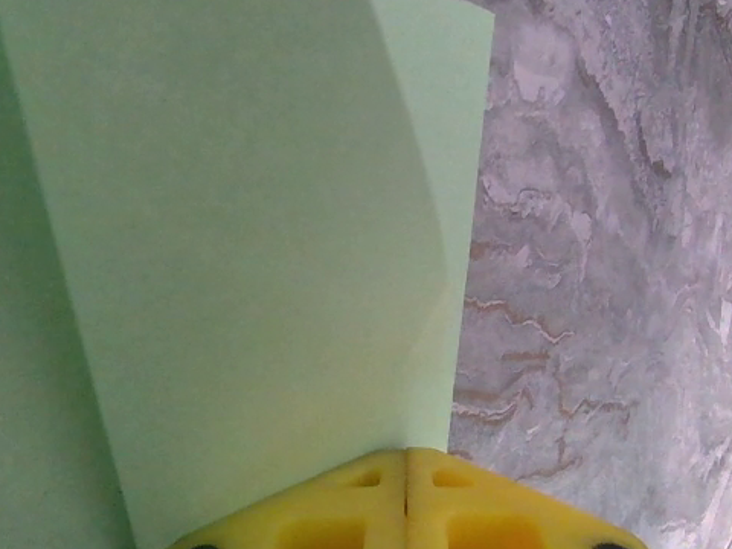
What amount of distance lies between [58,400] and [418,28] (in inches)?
2.50

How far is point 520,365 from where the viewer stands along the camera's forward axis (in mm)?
128

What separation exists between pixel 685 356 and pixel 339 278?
21.2cm

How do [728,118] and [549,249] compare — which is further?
[728,118]

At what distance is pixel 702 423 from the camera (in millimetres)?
290

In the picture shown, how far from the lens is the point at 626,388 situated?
186mm

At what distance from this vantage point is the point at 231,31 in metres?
0.060

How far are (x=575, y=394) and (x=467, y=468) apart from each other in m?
0.085

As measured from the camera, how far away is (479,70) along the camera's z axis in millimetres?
95

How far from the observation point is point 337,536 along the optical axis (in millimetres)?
72

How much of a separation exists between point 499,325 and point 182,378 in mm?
71

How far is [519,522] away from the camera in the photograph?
7.0 centimetres

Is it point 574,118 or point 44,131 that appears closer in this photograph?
point 44,131

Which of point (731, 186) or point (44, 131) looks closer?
point (44, 131)

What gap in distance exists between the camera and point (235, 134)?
6.3 cm

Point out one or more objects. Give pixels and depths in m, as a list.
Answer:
- paper (234,197): 0.064 m

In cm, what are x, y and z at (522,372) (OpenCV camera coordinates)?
(3.4, 2.1, 13.0)

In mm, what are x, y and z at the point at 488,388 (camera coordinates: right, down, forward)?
(25, 23, 120)
